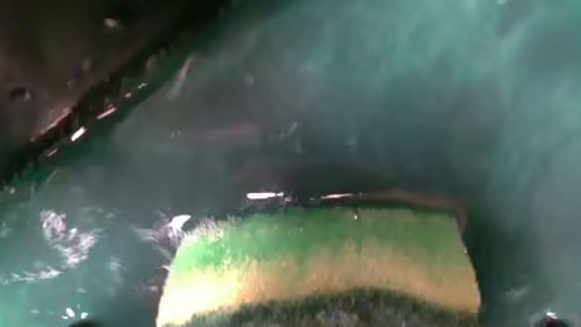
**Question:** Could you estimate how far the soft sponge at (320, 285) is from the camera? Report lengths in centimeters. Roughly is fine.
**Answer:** 7

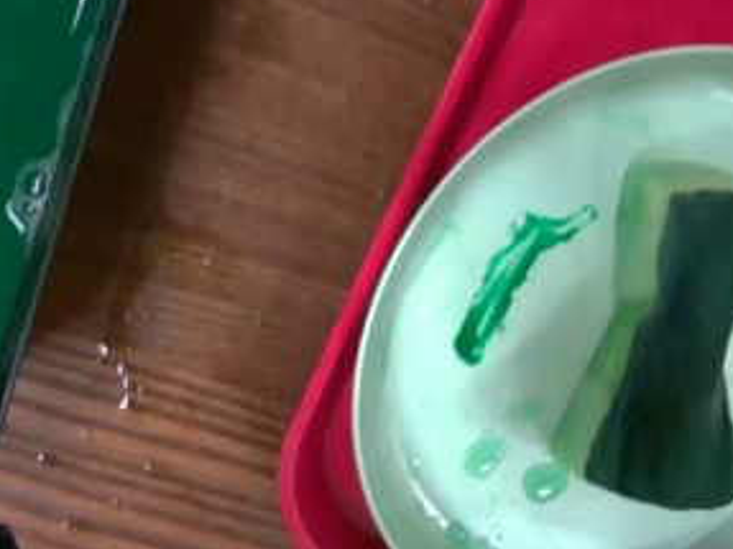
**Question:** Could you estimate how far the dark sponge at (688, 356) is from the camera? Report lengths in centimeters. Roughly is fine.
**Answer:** 22

